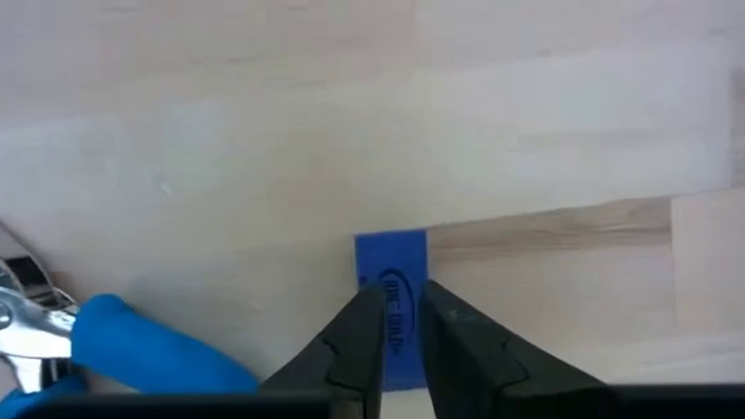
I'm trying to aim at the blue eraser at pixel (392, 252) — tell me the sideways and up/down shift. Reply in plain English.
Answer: Needs 0.4 cm left and 1.0 cm up to point at the blue eraser at pixel (392, 252).
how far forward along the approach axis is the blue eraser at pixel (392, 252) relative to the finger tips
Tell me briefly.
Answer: Around 1.0 cm forward.
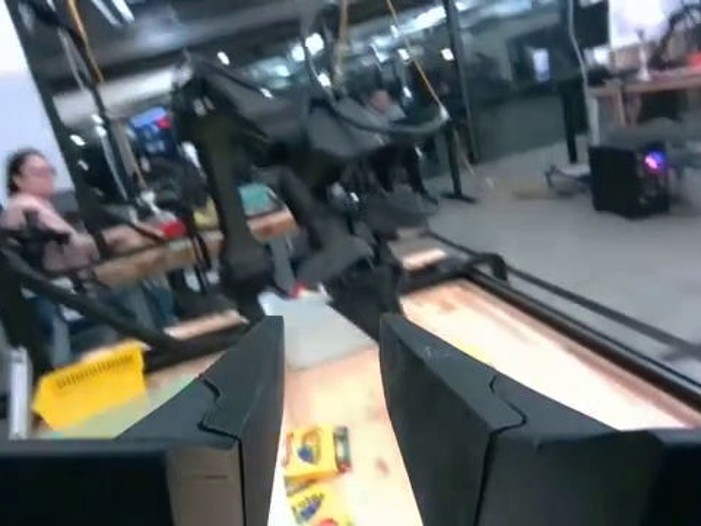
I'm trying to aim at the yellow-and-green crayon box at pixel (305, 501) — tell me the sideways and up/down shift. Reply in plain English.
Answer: Needs 0.1 cm left and 29.4 cm down to point at the yellow-and-green crayon box at pixel (305, 501).
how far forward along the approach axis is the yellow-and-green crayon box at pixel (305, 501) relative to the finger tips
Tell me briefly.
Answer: Around 22.4 cm forward.
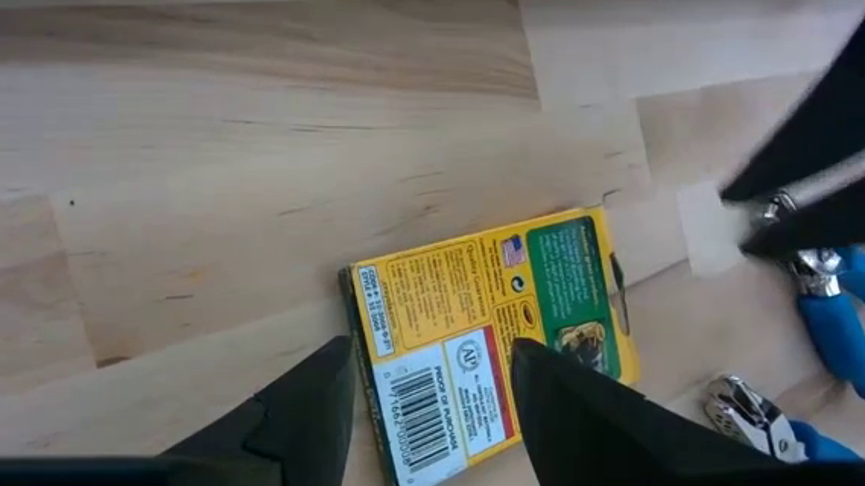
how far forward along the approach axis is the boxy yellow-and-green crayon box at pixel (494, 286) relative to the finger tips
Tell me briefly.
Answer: Around 5.2 cm forward.
